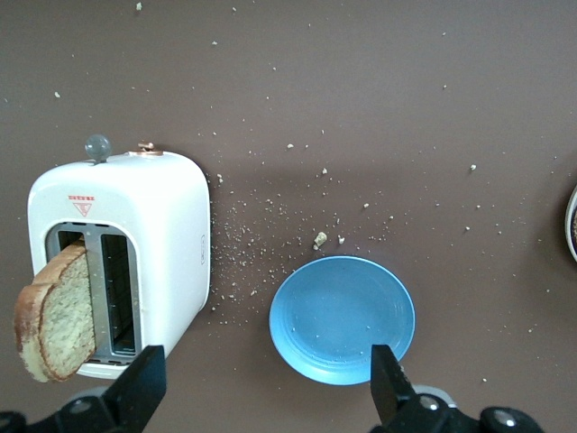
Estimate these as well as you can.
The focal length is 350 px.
Euclidean distance to the blue plate at 341,306 from fingertips: 342 millimeters
Euclidean distance to the toaster at 137,205 from fingertips: 206 millimeters
Euclidean distance to the bread at 52,311 from fingertips: 222 millimeters
